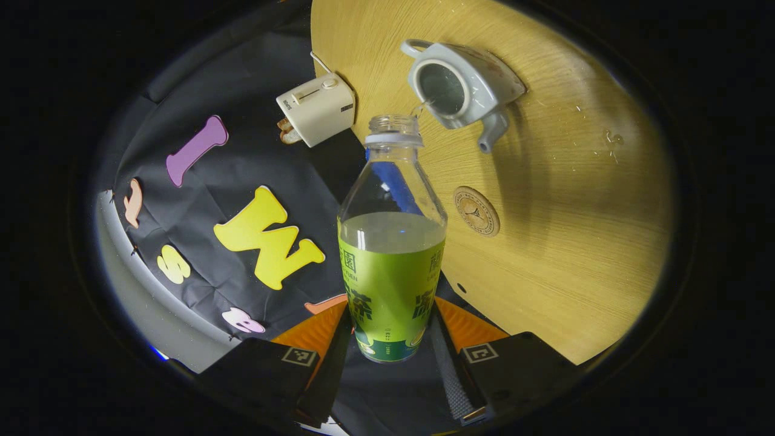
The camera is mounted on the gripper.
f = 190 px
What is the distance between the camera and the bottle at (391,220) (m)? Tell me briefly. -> The bottle at (391,220) sits 0.084 m from the camera.
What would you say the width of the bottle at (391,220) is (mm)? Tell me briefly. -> The bottle at (391,220) is approximately 51 mm in width.
